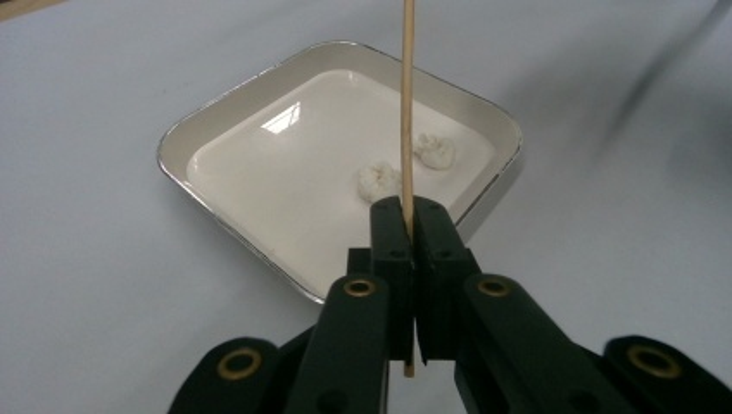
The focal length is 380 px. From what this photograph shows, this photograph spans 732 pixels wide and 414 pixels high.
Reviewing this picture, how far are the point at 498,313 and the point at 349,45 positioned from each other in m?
0.225

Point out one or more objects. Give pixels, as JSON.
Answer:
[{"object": "skewer", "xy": [406, 104]}]

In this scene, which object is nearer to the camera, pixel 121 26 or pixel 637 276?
pixel 637 276

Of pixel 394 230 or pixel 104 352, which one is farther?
pixel 104 352

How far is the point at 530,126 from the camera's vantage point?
0.229 meters

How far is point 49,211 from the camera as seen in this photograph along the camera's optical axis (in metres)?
0.184

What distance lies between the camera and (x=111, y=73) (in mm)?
256

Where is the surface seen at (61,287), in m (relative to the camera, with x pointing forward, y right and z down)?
(0.160, -0.131, 0.035)

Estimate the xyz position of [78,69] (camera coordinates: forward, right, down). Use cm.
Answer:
(25.8, -19.9, -9.5)

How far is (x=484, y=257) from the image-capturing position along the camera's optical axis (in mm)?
172

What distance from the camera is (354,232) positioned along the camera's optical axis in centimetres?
17.7

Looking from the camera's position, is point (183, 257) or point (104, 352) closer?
point (104, 352)

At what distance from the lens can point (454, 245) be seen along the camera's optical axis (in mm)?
81

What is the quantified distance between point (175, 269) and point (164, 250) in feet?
0.040

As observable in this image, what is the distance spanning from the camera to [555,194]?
196 mm

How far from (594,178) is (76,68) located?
34.2 centimetres

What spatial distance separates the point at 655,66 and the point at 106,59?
1.313 feet

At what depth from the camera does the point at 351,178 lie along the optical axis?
0.650 feet
